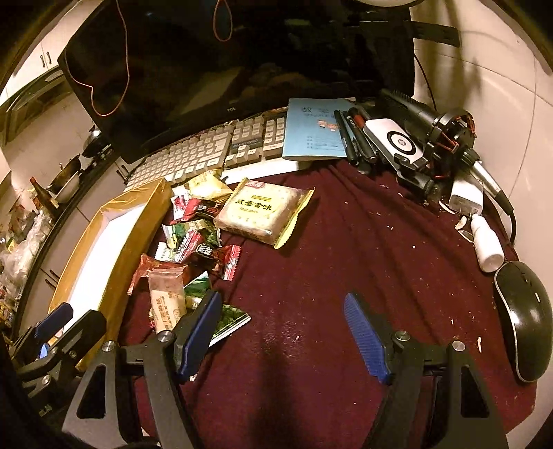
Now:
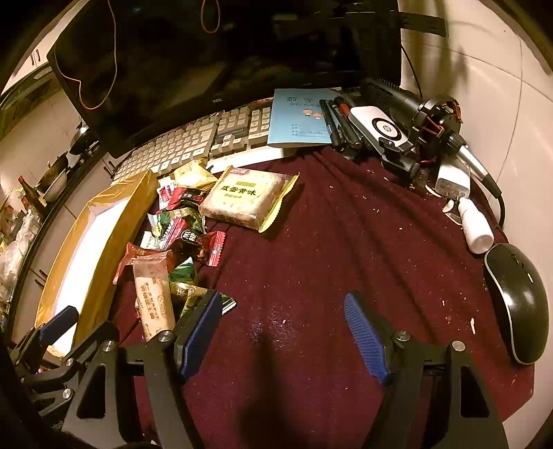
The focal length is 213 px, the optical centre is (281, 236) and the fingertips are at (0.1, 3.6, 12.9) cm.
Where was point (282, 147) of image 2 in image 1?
[297, 160]
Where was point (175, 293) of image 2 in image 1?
[190, 307]
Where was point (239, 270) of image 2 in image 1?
[254, 285]
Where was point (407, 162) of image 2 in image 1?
[422, 179]
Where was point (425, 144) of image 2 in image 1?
[440, 159]
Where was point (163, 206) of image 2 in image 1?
[178, 216]
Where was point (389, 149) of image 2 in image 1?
[404, 166]
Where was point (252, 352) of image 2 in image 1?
[265, 363]
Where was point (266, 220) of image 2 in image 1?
[281, 236]
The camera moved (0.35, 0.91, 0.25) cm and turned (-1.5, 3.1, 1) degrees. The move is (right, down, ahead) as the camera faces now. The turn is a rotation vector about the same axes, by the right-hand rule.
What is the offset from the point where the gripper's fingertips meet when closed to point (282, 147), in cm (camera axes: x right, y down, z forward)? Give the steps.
Match in image 1: (297, 160)
Lens distortion: small
Without the rotation = (297, 160) rotated by (1.5, -3.1, -1) degrees = (284, 154)
Disparity in y = 154 - 147 = 7 px, too small to triangulate
Depth by eye ≈ 25.0 cm
Right of the camera ≈ 0.2 cm
Down from the camera ≈ -11.2 cm
From the fingertips = (right, down, depth) - fingertips = (0.2, -11.2, 25.0) - (0.1, 3.6, 12.9) = (0.1, -14.8, 12.1) cm
Between the fingers? no
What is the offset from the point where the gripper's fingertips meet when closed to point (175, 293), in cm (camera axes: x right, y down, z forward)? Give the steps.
Match in image 1: (190, 307)
Lens distortion: too large to triangulate
Depth by eye ≈ 13.9 cm
Right of the camera ≈ -7.8 cm
Down from the camera ≈ 4.2 cm
From the fingertips = (right, down, depth) - fingertips = (-7.8, 4.2, 13.9) - (0.1, 3.6, 12.9) = (-7.9, 0.6, 1.0) cm
Between the fingers? no
